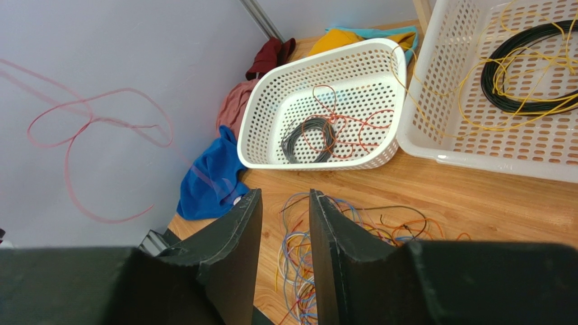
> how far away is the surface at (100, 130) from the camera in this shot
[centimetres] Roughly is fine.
~70 cm.
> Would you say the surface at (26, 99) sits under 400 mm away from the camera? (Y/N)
N.
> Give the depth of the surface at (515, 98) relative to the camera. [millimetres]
~413 mm.
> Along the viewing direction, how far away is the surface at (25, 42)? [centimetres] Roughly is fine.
~58 cm.
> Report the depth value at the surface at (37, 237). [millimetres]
~657 mm.
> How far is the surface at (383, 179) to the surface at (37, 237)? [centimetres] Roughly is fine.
~76 cm.
